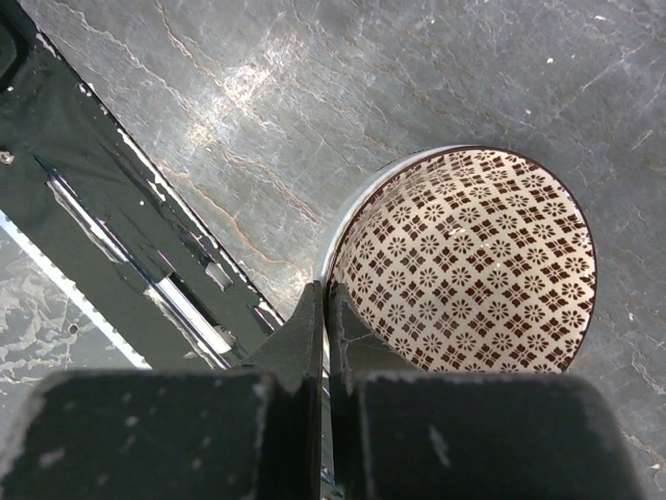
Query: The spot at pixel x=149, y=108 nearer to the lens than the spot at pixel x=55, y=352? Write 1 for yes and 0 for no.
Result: 1
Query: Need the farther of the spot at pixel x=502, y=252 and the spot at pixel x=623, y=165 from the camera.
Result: spot at pixel x=623, y=165
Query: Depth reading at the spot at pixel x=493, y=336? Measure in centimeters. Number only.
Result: 18.1
